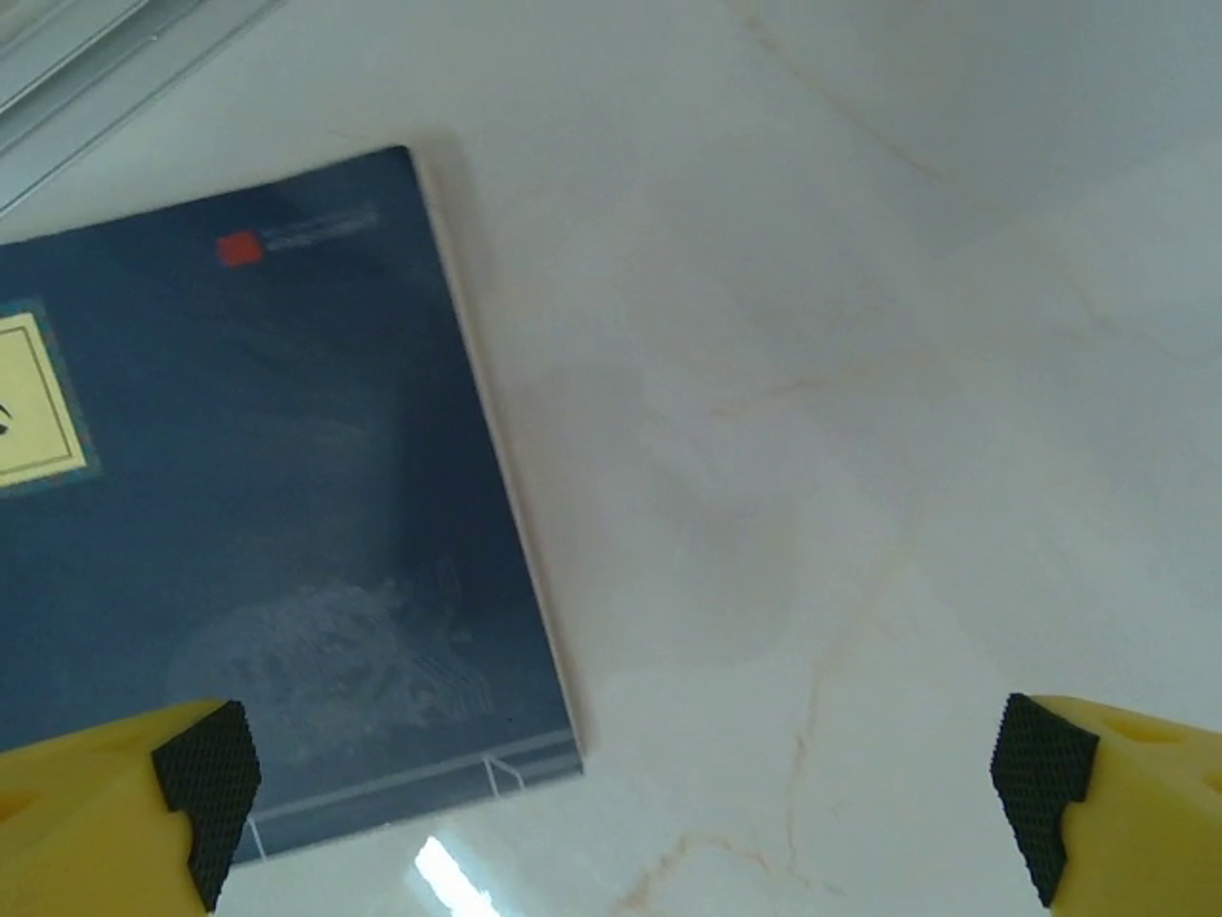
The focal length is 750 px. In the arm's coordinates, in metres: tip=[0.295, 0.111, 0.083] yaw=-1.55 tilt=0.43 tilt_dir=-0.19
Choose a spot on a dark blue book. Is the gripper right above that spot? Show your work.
Dark blue book: pixel (249, 478)
Where the gripper would land: (594, 611)
Error right in the image ≈ -0.067 m
Error up in the image ≈ 0.030 m
Image right, in the arm's axes = (cos(yaw), sin(yaw)) = (cos(-1.55), sin(-1.55)) = (0.021, -1.000)
Image up, in the arm's axes = (-sin(yaw), cos(yaw)) = (1.000, 0.021)
Move = error right × image right + error up × image up = -0.067 × (0.021, -1.000) + 0.030 × (1.000, 0.021) = (0.029, 0.068) m
Target = tip + move = (0.295, 0.111) + (0.029, 0.068) = (0.324, 0.179) m
Distance to move = √(0.029² + 0.068²) = 0.074 m
Lined up (within 0.02 m)? 0.074 ≥ 0.02, so no
